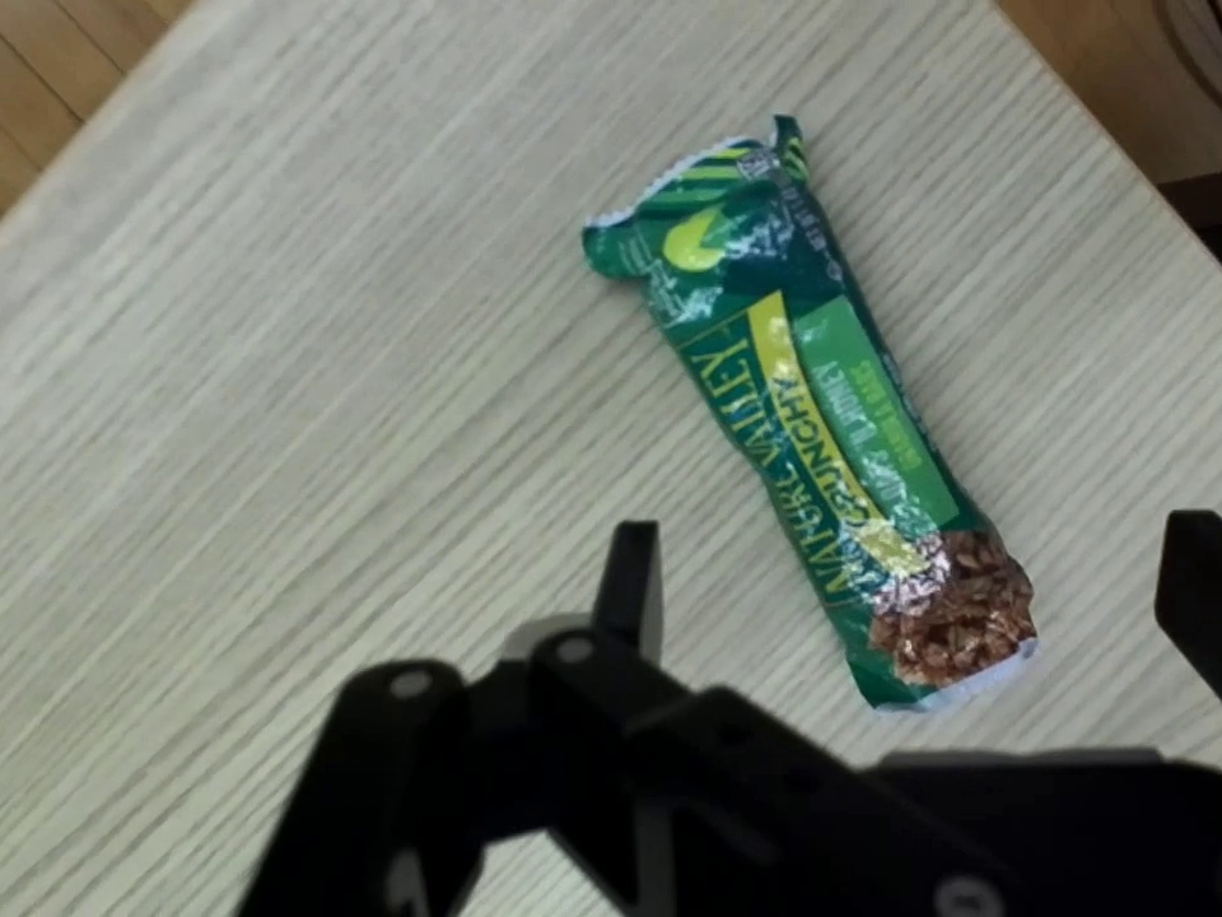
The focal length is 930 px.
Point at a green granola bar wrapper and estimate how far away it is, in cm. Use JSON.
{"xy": [724, 240], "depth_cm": 18.4}
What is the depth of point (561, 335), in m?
0.209
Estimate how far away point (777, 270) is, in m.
0.184
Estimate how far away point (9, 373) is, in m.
0.201
